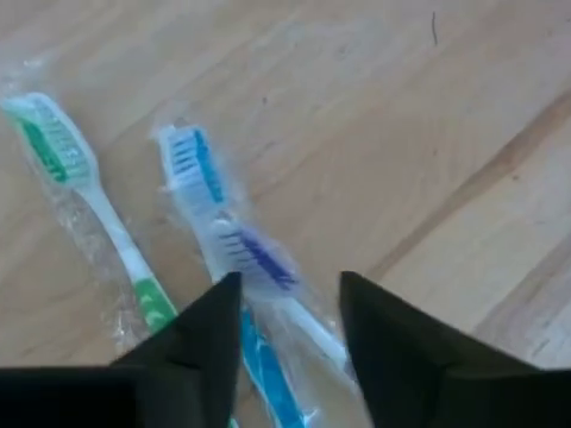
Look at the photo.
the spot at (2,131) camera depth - 11 cm.
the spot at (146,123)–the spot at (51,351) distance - 8 cm.
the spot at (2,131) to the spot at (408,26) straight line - 15 cm.
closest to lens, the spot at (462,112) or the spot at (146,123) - The spot at (146,123).
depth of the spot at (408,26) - 15 cm.
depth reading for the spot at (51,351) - 12 cm.
